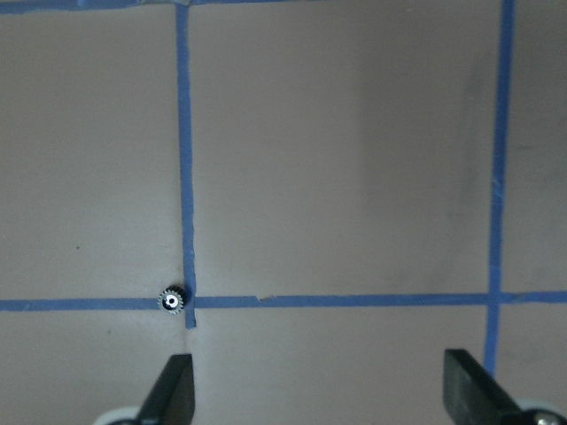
1. Roughly how far is point (x=466, y=120) from point (x=446, y=182) in the actual scene (millimeters)? No need to be exact.
49 millimeters
2. What's the length of the vector from point (x=67, y=157) to point (x=224, y=311) (millimeters)? No need to be exact.
177 millimeters
3. Point (x=210, y=380) closer than 800 millimeters to the lens? Reply YES or NO.
YES
4. What's the depth to point (x=10, y=153) (millimeters)? No need to be exact.
330 millimeters
5. What distance separates point (x=477, y=171) from the camera (millimeters)? No need to be exact.
320 millimeters
